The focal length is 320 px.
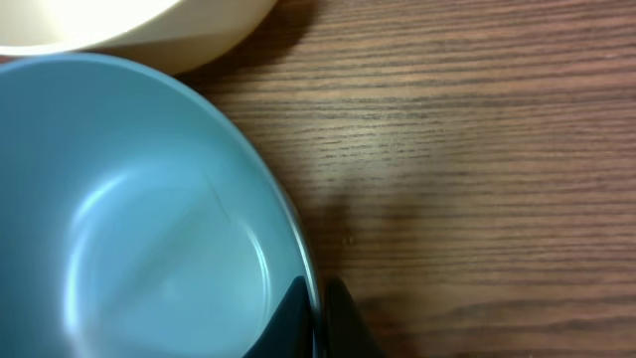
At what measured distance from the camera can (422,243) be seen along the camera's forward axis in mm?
141

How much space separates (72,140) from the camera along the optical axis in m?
0.12

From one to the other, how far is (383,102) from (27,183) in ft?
0.50

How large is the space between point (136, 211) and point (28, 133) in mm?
48

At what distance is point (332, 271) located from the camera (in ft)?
0.48

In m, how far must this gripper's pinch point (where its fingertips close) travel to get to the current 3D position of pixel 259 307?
0.05

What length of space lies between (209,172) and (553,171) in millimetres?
146

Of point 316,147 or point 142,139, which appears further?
point 316,147

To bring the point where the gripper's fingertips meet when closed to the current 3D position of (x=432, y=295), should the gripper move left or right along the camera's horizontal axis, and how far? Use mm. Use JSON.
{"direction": "right", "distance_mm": 51}

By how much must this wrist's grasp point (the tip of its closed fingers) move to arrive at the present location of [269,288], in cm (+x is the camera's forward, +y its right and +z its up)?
(3.6, -1.8, -1.0)

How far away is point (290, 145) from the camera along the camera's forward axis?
153 mm

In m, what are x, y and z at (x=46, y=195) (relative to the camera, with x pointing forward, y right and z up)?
(0.132, -0.111, -0.007)

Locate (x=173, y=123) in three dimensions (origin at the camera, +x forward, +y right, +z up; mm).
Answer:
(124, -55, 21)

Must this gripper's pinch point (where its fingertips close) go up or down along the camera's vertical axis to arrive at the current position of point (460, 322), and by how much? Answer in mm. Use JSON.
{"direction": "down", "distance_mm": 27}

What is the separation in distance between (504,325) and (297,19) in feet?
0.55

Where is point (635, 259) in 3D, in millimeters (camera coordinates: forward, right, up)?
(129, 129, -33)

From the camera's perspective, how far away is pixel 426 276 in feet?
0.46

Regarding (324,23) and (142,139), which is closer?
(142,139)

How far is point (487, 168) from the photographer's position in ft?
0.46

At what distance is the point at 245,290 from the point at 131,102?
85 millimetres

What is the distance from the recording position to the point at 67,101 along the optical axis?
113 millimetres

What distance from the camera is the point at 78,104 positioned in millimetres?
115

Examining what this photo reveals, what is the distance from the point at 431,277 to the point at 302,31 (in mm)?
129

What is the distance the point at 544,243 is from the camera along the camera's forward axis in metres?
0.13
